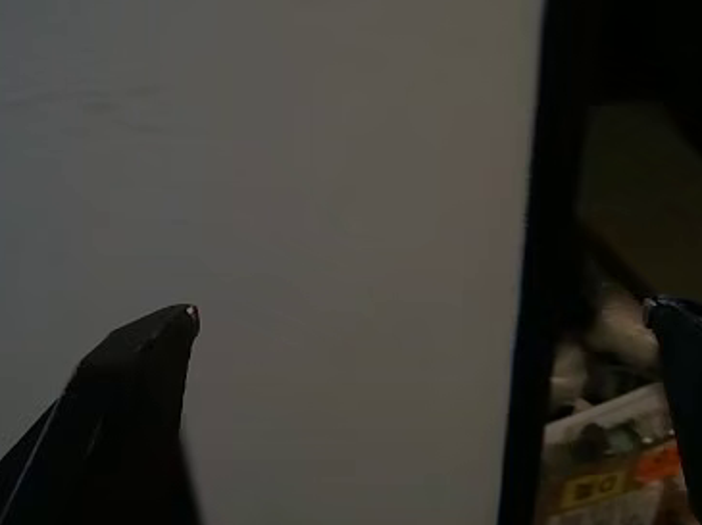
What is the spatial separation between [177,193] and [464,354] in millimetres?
253

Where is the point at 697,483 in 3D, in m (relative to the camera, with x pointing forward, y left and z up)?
(0.100, -0.043, -0.028)

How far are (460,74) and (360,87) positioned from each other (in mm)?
61

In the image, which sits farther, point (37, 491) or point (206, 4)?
point (206, 4)

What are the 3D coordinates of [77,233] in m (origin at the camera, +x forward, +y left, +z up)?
(0.467, 0.164, 0.018)

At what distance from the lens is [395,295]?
54.4 centimetres

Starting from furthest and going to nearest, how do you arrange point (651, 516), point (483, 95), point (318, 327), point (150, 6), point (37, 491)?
point (651, 516) > point (318, 327) > point (483, 95) > point (150, 6) > point (37, 491)

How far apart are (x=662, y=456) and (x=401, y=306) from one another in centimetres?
46.3

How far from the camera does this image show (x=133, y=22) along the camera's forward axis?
0.397 meters

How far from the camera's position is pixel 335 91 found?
1.453ft

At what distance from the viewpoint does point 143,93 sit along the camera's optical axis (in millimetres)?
422

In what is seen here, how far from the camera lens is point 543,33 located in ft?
1.457

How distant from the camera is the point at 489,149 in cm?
48.8

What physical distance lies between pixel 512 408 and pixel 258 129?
0.322 metres

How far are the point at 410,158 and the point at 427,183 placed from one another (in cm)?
2.3

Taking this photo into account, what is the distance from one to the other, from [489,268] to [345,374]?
5.14 inches

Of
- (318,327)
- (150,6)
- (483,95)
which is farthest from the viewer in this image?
(318,327)

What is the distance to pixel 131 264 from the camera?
48.7 cm

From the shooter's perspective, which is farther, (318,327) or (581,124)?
(318,327)

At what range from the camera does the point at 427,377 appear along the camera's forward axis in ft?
1.964

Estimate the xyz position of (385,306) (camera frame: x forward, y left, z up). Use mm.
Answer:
(548, -24, -30)

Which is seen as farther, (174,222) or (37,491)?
(174,222)

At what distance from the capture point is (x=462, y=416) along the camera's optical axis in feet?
2.074
